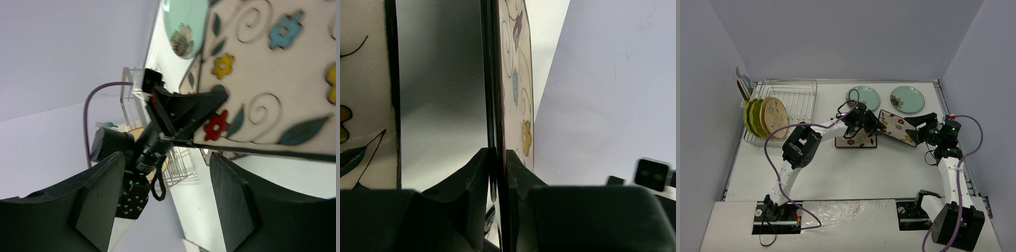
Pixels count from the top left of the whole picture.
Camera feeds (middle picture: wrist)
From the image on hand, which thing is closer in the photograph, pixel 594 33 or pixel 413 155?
pixel 413 155

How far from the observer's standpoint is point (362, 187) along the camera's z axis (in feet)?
0.473

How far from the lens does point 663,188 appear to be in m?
0.286

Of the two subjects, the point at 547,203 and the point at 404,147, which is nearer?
the point at 547,203

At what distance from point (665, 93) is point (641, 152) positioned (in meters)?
0.147

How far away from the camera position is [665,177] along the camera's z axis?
11.17 inches

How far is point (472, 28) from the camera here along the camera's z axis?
7.02 inches

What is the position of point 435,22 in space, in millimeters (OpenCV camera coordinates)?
(-49, -74, 142)

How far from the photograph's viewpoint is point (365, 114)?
0.124m

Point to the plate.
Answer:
[516,78]

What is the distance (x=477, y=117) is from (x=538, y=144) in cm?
40.0

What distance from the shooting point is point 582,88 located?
50.0 centimetres

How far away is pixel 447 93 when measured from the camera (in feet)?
0.604

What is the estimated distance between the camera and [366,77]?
4.56 inches

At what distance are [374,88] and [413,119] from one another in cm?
4.2

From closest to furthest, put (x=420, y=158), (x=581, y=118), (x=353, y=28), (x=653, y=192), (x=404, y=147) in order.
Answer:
(x=353, y=28), (x=404, y=147), (x=420, y=158), (x=653, y=192), (x=581, y=118)

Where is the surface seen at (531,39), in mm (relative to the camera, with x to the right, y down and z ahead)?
(34, -122, 277)

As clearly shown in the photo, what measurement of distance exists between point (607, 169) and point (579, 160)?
2.92 inches
